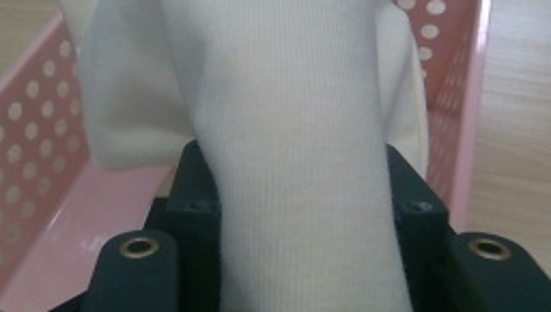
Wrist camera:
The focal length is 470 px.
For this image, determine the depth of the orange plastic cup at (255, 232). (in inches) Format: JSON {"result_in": null}
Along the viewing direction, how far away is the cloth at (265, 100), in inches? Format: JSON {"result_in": 2.9}
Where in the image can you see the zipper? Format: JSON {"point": null}
